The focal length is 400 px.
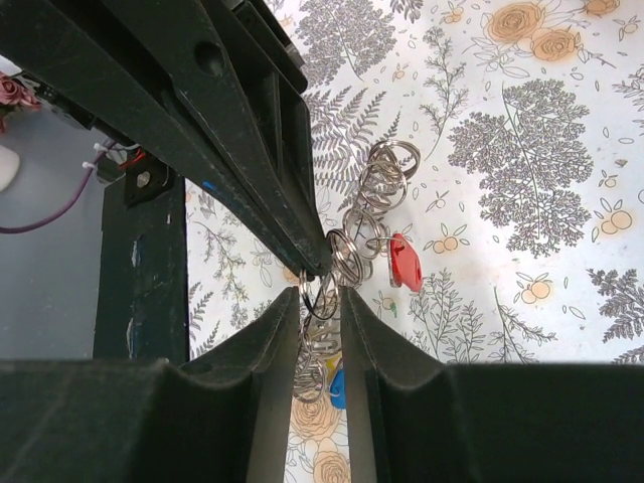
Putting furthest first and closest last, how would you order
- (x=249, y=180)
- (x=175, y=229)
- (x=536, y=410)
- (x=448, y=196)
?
(x=175, y=229) → (x=448, y=196) → (x=249, y=180) → (x=536, y=410)

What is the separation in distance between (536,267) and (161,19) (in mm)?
229

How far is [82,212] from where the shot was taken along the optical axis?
500 millimetres

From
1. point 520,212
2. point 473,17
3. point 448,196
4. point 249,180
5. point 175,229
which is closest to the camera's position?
point 249,180

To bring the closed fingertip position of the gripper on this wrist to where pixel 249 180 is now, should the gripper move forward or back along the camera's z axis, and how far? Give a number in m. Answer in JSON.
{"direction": "back", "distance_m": 0.021}

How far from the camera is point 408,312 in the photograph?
10.35 inches

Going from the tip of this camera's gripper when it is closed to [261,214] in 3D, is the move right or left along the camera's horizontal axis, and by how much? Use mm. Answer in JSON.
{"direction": "left", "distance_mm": 20}

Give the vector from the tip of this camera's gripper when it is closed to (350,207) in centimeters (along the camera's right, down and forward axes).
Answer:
(2.4, -4.9, 16.2)

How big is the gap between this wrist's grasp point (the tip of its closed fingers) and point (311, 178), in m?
0.05

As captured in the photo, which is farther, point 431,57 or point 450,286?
point 431,57

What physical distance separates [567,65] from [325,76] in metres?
0.20

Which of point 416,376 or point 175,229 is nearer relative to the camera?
point 416,376

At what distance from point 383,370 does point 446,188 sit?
9.13 inches

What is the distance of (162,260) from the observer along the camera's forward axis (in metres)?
0.40

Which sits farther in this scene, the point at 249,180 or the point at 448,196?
the point at 448,196

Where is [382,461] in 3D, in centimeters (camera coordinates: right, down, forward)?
(0.9, 3.3, 6.1)

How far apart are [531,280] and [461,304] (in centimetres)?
4.3

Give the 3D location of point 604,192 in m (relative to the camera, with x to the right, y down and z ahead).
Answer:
(0.169, -0.032, 0.234)

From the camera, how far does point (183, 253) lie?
38.6cm

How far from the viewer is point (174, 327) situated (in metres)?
0.36

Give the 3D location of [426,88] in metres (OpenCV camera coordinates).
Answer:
(0.085, -0.129, 0.320)

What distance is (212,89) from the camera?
0.12 m

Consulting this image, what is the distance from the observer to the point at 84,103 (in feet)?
0.38

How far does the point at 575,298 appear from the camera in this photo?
0.728 feet

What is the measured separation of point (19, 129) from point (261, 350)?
0.83 metres

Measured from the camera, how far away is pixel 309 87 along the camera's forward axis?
385mm

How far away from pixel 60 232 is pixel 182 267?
0.24 m
